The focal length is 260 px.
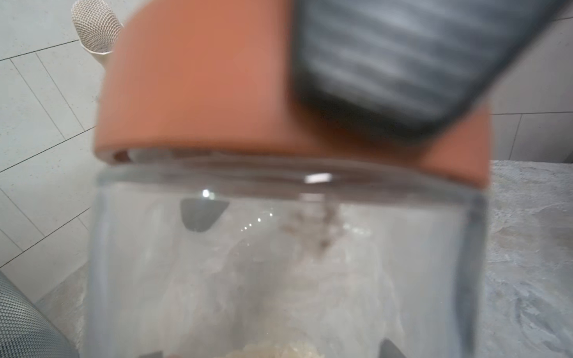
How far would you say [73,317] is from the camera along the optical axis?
0.360m

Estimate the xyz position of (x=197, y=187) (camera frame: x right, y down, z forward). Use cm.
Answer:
(-2.9, 0.3, 8.1)

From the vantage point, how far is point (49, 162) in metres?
0.456

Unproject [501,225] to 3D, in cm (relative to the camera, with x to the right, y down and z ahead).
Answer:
(27.2, 5.8, 34.4)

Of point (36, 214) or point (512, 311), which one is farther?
point (36, 214)

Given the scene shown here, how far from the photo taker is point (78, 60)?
1.623 ft

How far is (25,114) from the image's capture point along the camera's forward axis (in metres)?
0.431

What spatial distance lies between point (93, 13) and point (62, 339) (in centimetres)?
35.5

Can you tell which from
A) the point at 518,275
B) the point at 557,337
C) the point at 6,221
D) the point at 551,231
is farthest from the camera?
the point at 6,221

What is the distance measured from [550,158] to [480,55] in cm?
62.0

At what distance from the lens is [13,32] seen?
420 mm

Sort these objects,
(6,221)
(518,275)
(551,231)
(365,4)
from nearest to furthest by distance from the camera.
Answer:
(365,4)
(518,275)
(551,231)
(6,221)

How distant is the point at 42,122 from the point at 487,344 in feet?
2.271

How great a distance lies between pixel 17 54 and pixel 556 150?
911 mm

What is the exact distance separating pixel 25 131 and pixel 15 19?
16.6 cm

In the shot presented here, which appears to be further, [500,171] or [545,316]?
[500,171]

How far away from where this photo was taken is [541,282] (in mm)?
274

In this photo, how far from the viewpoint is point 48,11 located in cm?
45.6

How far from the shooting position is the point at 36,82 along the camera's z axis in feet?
1.456

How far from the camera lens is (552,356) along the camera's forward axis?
0.219 m

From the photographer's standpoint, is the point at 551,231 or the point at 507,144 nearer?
the point at 551,231

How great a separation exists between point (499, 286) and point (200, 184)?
33.7 centimetres

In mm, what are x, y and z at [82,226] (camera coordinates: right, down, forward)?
(-414, 91, 498)
